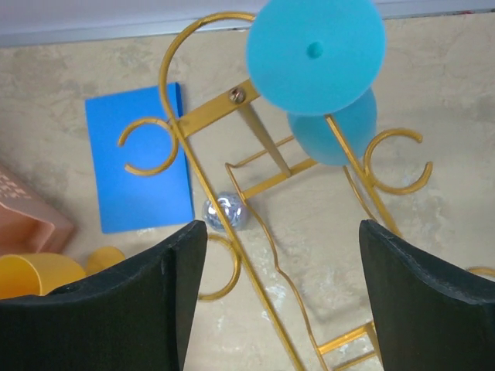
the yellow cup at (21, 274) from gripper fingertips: 438 millimetres
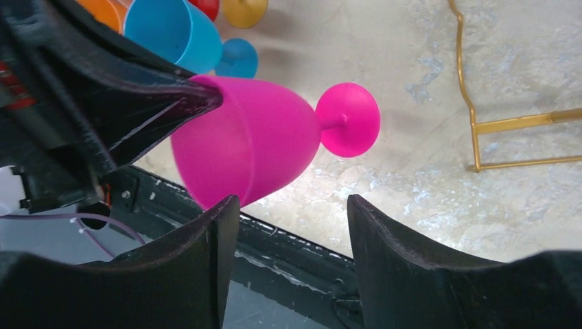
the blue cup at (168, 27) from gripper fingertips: 298 millimetres
